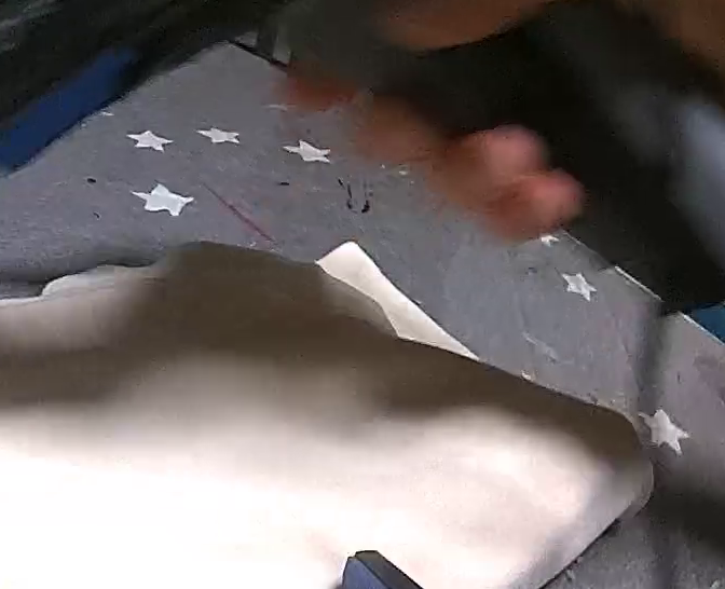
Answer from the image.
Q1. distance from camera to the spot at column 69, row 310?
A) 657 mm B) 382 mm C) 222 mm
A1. C) 222 mm

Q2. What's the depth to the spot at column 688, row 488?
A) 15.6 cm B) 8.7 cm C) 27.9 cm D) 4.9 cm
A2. C) 27.9 cm

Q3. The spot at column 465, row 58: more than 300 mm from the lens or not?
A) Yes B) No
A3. B) No

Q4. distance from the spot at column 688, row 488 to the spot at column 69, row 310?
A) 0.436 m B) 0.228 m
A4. B) 0.228 m

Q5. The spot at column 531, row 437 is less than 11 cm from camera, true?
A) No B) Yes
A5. A) No

